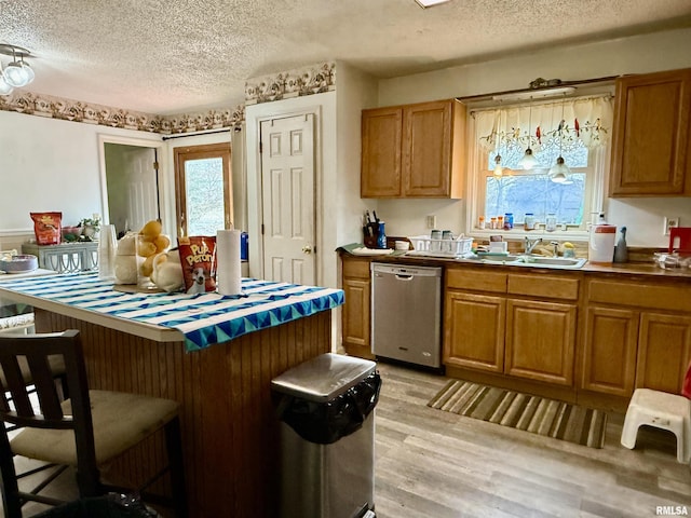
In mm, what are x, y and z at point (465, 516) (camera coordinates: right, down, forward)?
(510, 1091, 1884)

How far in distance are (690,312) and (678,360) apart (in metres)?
0.29

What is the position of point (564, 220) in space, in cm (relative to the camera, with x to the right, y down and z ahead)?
(175, -31, 356)

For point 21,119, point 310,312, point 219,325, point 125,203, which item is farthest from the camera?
point 125,203

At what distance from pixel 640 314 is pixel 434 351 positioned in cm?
136

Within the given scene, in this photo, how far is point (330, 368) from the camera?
5.67ft

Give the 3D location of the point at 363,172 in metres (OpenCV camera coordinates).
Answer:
(0.16, -0.79, 4.05)

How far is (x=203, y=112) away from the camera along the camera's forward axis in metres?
5.48

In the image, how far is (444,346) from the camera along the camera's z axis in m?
3.39

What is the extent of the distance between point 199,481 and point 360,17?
106 inches

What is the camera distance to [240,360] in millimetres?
1547

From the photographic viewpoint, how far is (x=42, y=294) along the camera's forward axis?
1812 mm

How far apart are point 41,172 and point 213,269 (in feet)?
13.1

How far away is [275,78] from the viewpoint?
13.3 ft

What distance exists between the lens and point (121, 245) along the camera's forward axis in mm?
1962

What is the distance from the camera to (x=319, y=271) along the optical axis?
3965 mm

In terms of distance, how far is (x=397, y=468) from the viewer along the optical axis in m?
2.23

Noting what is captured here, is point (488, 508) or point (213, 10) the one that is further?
point (213, 10)

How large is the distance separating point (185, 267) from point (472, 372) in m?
2.37

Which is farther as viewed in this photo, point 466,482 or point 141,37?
point 141,37

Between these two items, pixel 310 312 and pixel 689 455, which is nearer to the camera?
pixel 310 312

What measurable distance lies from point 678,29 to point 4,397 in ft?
13.7

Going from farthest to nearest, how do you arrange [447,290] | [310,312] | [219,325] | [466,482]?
1. [447,290]
2. [466,482]
3. [310,312]
4. [219,325]
